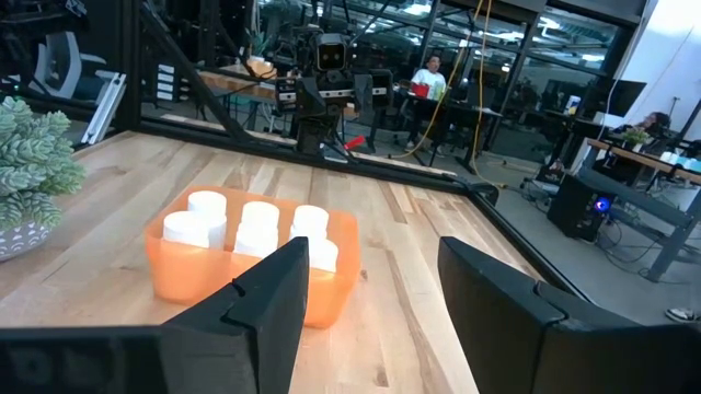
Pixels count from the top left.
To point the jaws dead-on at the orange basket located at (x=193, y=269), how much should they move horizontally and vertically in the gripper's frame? left by 0.138 meters, down by 0.104 meters
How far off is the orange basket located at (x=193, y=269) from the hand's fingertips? 0.234 meters
